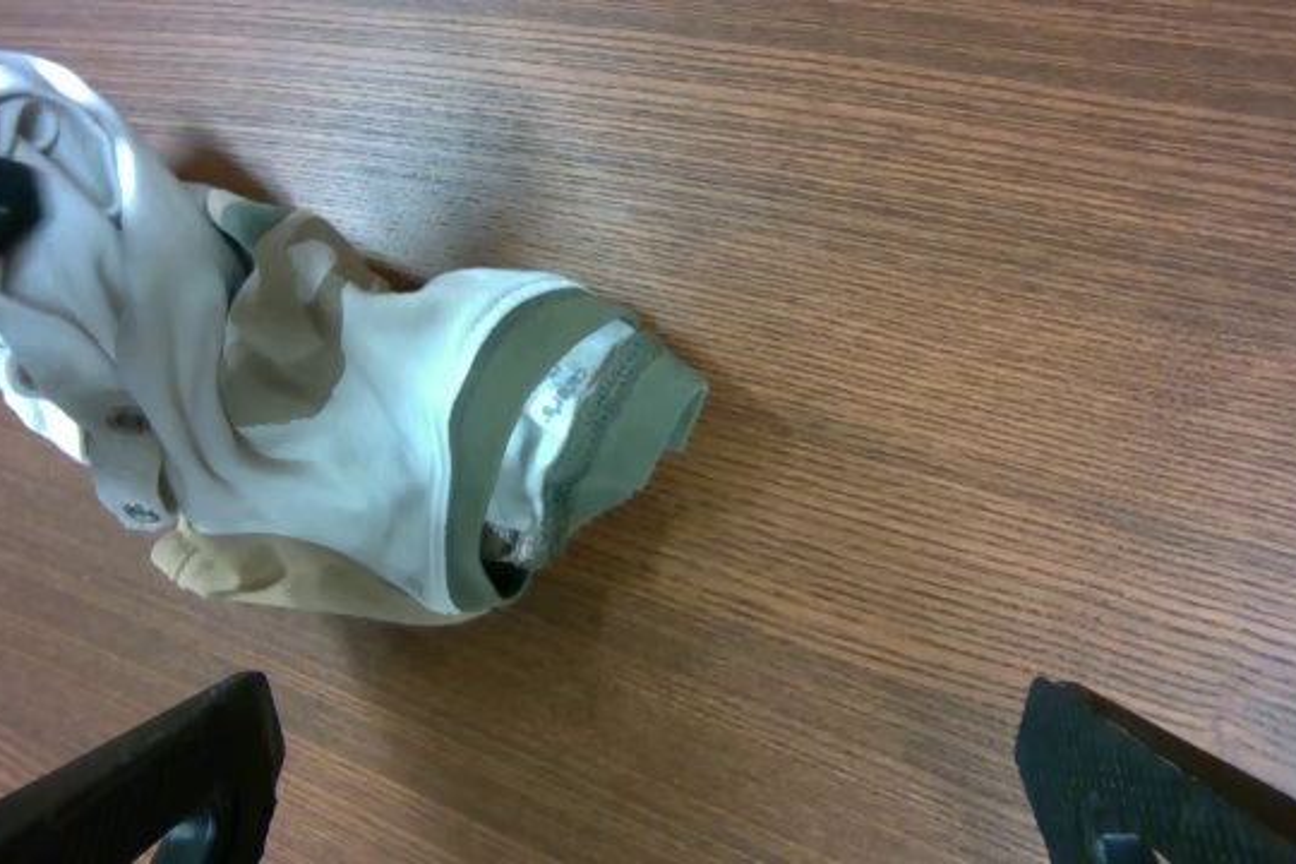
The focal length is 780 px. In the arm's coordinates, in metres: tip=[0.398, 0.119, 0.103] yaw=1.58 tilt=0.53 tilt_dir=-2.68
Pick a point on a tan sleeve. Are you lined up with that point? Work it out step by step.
Tan sleeve: at (250, 567)
Where the gripper would land: (776, 582)
Offset right in the image ≈ -0.133 m
Offset up in the image ≈ 0.002 m
Image right, in the arm's axes = (cos(yaw), sin(yaw)) = (cos(1.58), sin(1.58)) = (-0.009, 1.000)
Image up, in the arm's axes = (-sin(yaw), cos(yaw)) = (-1.000, -0.009)
Move = offset right × image right + offset up × image up = -0.133 × (-0.009, 1.000) + 0.002 × (-1.000, -0.009) = (-0.001, -0.133) m
Goal = tip + move = (0.398, 0.119) + (-0.001, -0.133) = (0.397, -0.014) m
Distance to move = √((-0.001)² + (-0.133)²) = 0.133 m
Lined up (within 0.02 m)? 0.133 ≥ 0.02, so no
